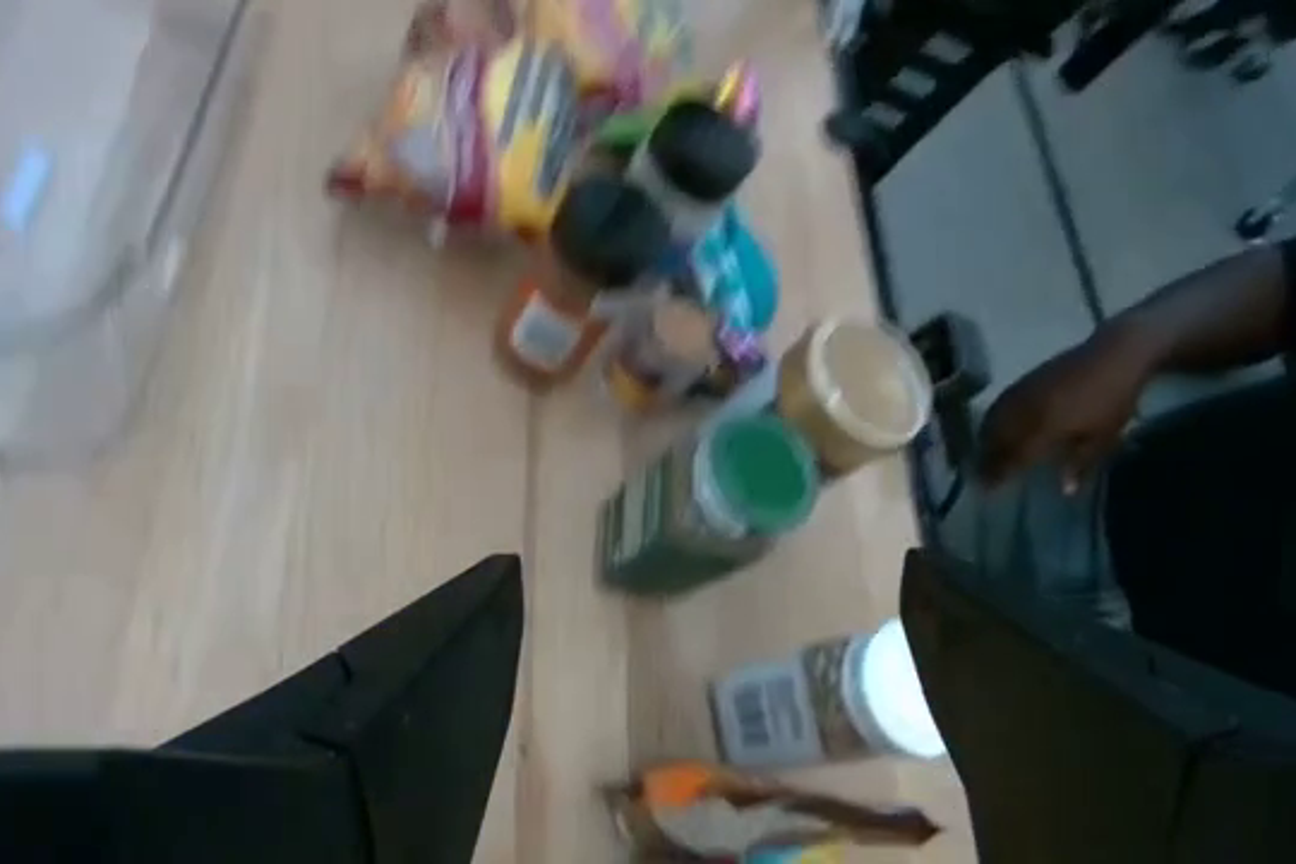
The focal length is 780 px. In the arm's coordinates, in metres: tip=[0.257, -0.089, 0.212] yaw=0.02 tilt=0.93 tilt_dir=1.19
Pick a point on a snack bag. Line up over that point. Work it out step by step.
Snack bag: at (466, 147)
Where the gripper would land: (396, 740)
Offset right in the picture: about -0.013 m, ignoring height (the point only appears right of the landing spot because of the viewpoint)
Offset up in the picture: about 0.235 m
Picture right, in the arm's axes = (cos(yaw), sin(yaw)) = (cos(0.02), sin(0.02)) = (1.000, 0.020)
Picture up, in the arm's axes = (-sin(yaw), cos(yaw)) = (-0.020, 1.000)
Move = offset right * picture right + offset up * picture up = -0.013 * (1.000, 0.020) + 0.235 * (-0.020, 1.000) = (-0.018, 0.235) m
Goal = tip + move = (0.257, -0.089) + (-0.018, 0.235) = (0.239, 0.146) m
Length of the move = sqrt((-0.018)^2 + 0.235^2) = 0.236 m
Lined up before the move (within 0.02 m)? 0.236 >= 0.02, so no
